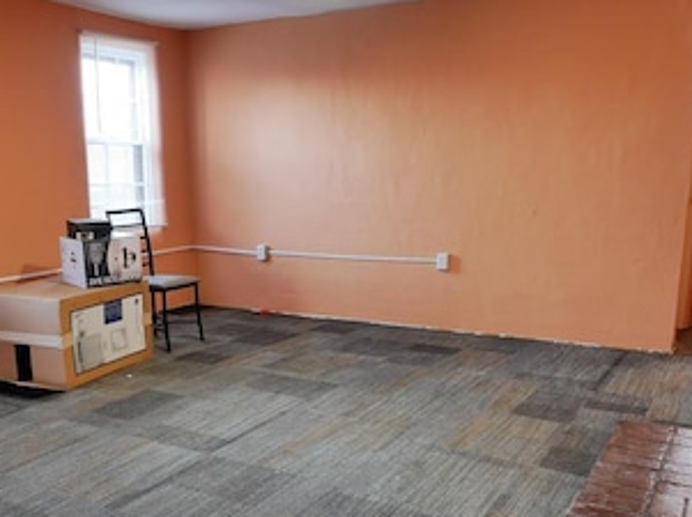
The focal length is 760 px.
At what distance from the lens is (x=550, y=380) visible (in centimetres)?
459

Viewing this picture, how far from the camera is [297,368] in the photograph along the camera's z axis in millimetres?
4790

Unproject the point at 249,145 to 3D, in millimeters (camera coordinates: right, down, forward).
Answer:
(-840, -944, 6525)

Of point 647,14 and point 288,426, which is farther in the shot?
point 647,14

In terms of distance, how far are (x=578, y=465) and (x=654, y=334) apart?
2.24 metres

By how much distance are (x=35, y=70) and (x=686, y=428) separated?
14.9ft

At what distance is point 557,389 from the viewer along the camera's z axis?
14.5 feet

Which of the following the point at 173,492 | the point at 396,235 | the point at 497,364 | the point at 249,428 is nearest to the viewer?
the point at 173,492

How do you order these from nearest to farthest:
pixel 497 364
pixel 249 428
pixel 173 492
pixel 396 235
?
1. pixel 173 492
2. pixel 249 428
3. pixel 497 364
4. pixel 396 235

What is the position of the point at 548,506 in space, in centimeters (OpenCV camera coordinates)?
(75, 94, 288)

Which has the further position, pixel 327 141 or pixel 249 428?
pixel 327 141

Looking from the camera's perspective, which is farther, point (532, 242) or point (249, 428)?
point (532, 242)

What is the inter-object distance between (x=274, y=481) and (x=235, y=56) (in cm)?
435

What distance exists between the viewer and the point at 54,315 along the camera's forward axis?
163 inches

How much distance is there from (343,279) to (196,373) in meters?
1.94

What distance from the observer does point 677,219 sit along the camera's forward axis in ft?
16.8

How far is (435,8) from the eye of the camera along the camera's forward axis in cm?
566

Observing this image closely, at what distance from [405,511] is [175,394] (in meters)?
1.84

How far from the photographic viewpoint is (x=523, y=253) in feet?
18.3

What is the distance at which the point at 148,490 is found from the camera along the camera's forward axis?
2.92 meters

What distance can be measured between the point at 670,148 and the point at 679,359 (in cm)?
133

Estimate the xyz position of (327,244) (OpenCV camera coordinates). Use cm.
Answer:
(-17, -10, 628)

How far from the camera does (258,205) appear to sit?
6553mm
